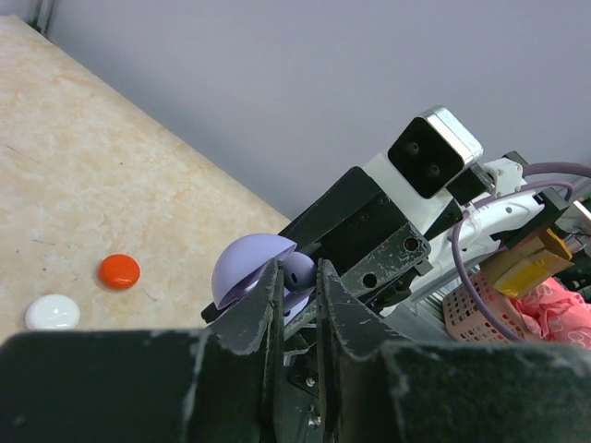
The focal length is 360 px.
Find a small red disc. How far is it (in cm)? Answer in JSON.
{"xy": [120, 270], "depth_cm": 46.1}
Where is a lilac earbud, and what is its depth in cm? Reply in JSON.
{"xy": [298, 268], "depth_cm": 13.9}
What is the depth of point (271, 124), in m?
0.749
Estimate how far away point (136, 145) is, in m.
0.654
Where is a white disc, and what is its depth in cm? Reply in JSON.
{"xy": [52, 312], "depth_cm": 38.1}
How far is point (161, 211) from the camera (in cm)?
59.2
